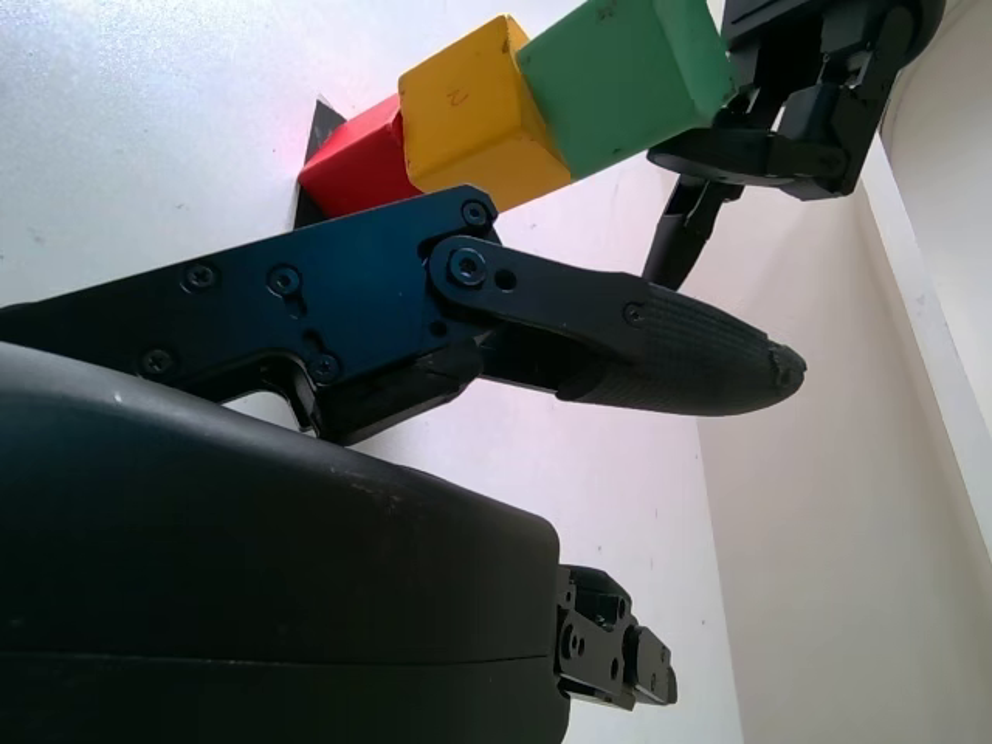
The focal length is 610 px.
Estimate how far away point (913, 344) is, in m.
0.479
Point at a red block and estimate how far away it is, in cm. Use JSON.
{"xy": [357, 174], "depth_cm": 23.3}
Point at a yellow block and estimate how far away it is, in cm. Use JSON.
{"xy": [473, 124], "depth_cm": 19.5}
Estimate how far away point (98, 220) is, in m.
0.172
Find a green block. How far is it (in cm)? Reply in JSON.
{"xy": [597, 62], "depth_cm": 18.4}
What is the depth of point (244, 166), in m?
0.221
